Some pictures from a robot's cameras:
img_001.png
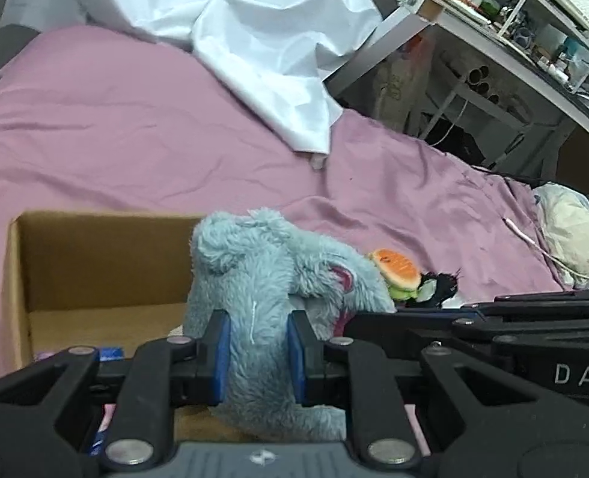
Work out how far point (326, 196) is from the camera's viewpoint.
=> 49.6 cm
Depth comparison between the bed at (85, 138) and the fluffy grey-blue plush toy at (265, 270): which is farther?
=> the bed
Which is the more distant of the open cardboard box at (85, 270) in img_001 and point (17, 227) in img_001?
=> the open cardboard box at (85, 270) in img_001
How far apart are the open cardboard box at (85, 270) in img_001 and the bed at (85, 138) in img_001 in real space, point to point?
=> 19.8 cm
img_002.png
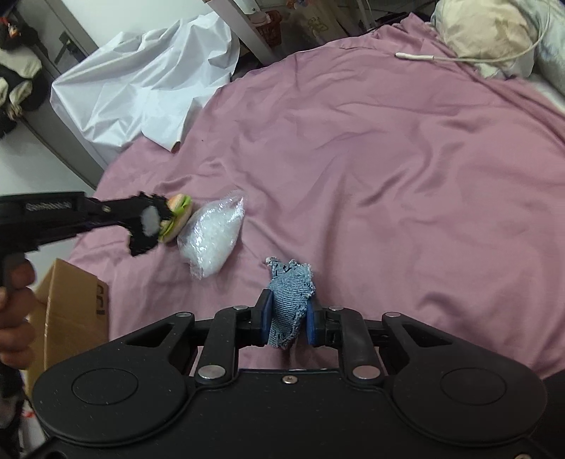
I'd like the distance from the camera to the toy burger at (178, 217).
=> 26.7 cm
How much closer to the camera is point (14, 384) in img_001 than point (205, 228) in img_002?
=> 14.9 cm
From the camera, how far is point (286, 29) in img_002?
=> 63.2 cm
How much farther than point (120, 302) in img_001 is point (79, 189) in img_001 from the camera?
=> 5.0 cm
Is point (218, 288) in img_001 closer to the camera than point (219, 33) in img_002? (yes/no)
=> yes
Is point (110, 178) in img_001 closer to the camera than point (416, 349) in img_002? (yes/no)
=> no
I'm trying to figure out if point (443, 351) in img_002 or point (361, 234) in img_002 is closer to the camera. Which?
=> point (443, 351) in img_002
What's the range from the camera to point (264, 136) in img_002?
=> 31.3 cm
